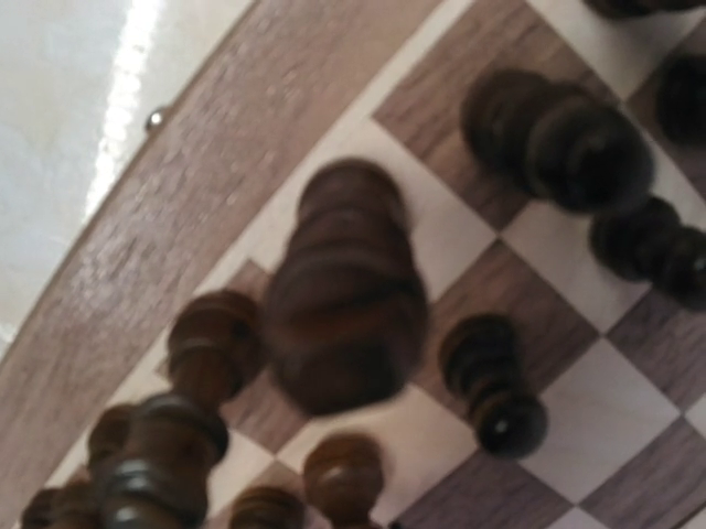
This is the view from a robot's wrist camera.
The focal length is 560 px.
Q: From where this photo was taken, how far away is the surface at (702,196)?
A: It's about 3.6 in away.
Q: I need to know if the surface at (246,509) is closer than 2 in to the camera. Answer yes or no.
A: no
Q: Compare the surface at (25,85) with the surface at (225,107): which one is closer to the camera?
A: The surface at (225,107) is closer to the camera.
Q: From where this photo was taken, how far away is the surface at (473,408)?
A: The camera is 3.3 in from the surface at (473,408).
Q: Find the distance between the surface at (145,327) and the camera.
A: 3.9 in, roughly.
